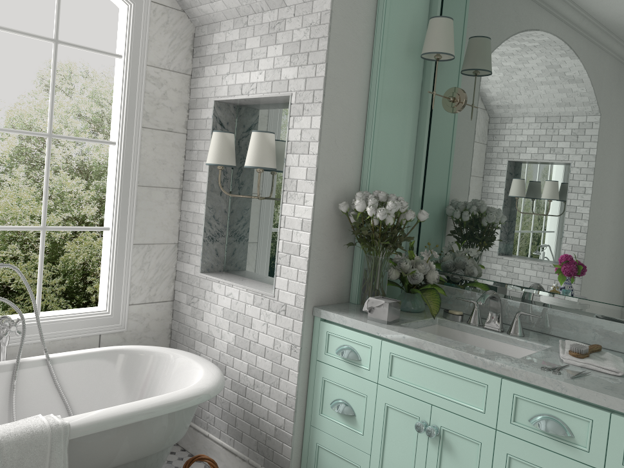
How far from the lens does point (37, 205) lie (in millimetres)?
8012

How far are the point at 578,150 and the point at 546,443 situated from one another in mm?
1399

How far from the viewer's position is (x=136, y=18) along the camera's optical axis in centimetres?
338

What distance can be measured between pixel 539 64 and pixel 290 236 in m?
1.57

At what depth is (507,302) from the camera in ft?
9.95

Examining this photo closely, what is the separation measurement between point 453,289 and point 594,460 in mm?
1295

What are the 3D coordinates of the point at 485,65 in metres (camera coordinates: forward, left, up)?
(3.12, -0.95, 0.93)

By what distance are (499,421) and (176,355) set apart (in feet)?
5.87

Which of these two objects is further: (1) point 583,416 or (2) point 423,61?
(2) point 423,61

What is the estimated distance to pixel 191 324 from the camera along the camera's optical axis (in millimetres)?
3684

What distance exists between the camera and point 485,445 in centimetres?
237

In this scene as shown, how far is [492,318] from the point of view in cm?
289

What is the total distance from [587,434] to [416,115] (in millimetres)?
1964

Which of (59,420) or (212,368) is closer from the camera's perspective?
(59,420)

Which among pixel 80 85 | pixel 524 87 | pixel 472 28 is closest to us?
pixel 524 87

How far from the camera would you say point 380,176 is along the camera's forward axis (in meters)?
3.21

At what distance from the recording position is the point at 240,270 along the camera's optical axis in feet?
11.9

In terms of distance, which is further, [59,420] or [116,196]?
[116,196]

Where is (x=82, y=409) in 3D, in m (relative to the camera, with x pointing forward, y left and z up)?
(3.10, 1.24, -0.95)

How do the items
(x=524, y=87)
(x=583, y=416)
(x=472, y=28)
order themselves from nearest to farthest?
(x=583, y=416), (x=524, y=87), (x=472, y=28)

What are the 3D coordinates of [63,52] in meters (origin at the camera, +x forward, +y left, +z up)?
(7.98, 3.53, 2.58)

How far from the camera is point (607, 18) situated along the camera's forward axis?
2.69 meters

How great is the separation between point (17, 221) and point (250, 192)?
18.6 ft
